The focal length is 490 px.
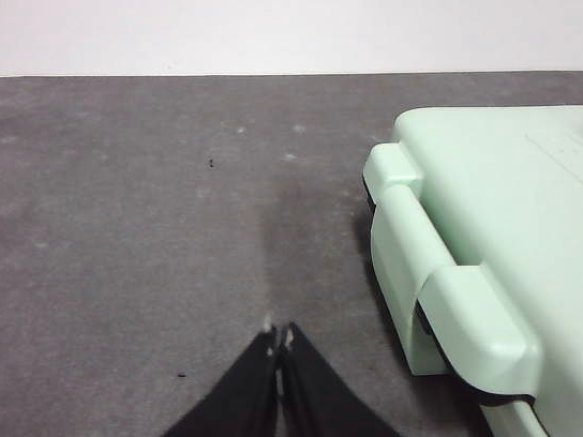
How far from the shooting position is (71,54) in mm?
640

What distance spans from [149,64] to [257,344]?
0.629 m

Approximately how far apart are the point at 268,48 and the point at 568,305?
571 mm

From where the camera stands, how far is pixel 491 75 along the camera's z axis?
27.75 inches

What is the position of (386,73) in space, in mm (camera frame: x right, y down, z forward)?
(135, -207, 702)

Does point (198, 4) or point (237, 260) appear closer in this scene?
point (237, 260)

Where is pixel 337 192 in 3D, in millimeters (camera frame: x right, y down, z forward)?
(39, -22, 414)

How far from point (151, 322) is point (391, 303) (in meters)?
0.138

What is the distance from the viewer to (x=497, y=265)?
202 millimetres

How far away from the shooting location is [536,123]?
31.9 cm

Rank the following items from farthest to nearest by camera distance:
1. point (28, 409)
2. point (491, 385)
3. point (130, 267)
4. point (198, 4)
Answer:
point (198, 4)
point (130, 267)
point (28, 409)
point (491, 385)

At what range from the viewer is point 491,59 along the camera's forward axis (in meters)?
0.709

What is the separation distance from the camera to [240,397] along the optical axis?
85 millimetres

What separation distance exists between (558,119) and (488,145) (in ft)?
0.236

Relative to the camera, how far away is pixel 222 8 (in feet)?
2.068

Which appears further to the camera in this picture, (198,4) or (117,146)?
(198,4)

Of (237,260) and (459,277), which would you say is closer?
(459,277)

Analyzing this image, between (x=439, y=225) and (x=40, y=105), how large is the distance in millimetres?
508

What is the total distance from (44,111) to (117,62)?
0.144 metres

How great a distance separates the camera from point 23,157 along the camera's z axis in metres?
0.453

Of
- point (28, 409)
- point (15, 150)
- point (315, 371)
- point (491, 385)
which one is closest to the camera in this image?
point (315, 371)

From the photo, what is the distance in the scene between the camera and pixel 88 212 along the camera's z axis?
0.378 m

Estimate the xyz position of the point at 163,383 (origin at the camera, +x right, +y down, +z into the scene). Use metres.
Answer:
(-0.066, 0.085, 0.248)
